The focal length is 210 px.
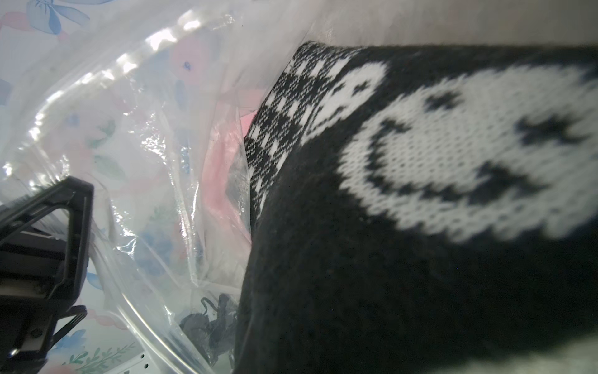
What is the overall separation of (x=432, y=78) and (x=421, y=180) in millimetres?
39

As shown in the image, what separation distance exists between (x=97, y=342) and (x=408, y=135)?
84.3 cm

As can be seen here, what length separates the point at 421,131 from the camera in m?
0.07

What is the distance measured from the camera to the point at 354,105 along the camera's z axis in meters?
0.10

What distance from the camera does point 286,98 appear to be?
204 mm

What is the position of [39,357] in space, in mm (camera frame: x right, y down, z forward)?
(-154, 99, 130)

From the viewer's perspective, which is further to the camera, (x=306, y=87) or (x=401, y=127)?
(x=306, y=87)

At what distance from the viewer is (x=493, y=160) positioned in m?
0.05

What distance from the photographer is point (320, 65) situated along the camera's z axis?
6.53 inches

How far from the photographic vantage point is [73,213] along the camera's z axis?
0.13m

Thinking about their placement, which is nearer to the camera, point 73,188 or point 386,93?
point 386,93

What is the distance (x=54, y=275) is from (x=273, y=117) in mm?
202

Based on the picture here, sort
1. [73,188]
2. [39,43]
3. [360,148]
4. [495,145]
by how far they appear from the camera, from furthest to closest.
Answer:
[39,43]
[73,188]
[360,148]
[495,145]

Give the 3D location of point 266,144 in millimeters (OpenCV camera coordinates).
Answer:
(-20, -40, 213)

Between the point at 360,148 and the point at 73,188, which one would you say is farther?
the point at 73,188

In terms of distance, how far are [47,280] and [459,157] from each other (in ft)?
0.74

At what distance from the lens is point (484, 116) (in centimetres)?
5.8

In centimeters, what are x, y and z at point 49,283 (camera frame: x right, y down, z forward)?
(-15.4, 5.8, 13.6)

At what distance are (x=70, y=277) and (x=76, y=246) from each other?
0.072 ft

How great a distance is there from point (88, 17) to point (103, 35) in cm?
4.0

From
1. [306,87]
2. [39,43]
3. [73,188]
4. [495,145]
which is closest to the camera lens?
[495,145]

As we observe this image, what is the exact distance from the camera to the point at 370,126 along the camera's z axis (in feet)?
0.28

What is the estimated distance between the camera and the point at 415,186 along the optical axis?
6.1 cm
